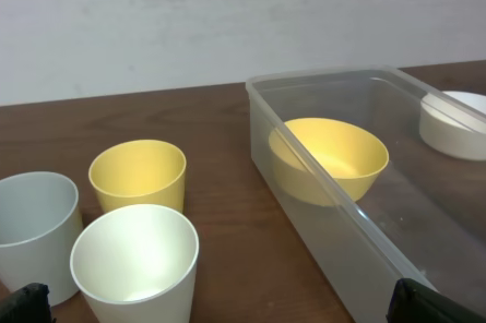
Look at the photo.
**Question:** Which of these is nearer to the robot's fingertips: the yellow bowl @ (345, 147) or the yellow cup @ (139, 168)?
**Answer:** The yellow cup is closer.

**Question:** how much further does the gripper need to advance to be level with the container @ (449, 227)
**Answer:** 8.3 inches along the approach axis.

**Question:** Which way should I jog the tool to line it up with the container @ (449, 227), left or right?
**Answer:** Right!

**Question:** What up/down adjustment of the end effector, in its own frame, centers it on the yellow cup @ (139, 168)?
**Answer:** The gripper's vertical error to the yellow cup @ (139, 168), expressed in its own frame, is 2.5 inches down.

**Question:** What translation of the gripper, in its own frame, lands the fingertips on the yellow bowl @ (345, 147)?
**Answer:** Move 5.7 inches to the right, 2.9 inches down and 11.5 inches forward.

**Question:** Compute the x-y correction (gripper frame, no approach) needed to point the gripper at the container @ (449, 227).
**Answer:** The sideways and vertical offset from the gripper's axis to the container @ (449, 227) is 9.0 inches to the right and 4.8 inches down.

